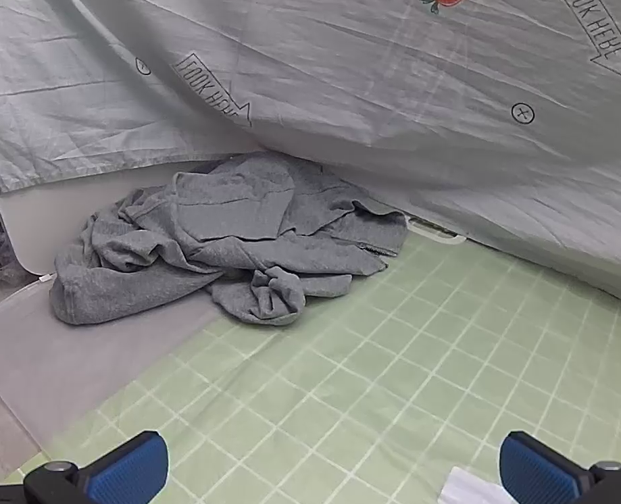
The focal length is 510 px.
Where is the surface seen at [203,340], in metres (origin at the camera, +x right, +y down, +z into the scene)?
(-0.111, 0.089, 0.507)

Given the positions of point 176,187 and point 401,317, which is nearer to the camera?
point 401,317

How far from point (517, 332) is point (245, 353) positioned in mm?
296

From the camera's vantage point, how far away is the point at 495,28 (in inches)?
21.86

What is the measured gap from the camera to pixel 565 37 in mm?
509

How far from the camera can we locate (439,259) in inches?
25.18

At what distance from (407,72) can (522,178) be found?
8.05 inches

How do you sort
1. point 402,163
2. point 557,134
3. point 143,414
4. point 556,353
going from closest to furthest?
1. point 143,414
2. point 556,353
3. point 557,134
4. point 402,163

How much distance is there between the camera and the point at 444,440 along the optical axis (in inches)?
15.99

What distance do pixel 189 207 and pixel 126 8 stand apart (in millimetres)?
279

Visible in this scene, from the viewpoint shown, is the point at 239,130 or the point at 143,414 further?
the point at 239,130

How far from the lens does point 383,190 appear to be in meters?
0.722

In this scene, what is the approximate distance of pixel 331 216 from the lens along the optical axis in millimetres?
695

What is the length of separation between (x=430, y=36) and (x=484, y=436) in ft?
1.583

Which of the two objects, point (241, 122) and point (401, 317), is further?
point (241, 122)

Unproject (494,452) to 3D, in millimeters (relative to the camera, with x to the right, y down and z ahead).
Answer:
(160, 172, 395)

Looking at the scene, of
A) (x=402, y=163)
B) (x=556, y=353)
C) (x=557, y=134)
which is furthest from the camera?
(x=402, y=163)

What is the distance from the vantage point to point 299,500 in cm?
35.9

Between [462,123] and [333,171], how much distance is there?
210 mm

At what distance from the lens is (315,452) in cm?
39.7

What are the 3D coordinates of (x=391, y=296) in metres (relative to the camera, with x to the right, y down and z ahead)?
(0.092, 0.051, 0.573)

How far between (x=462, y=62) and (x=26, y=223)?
585 millimetres

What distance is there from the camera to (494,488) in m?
0.364
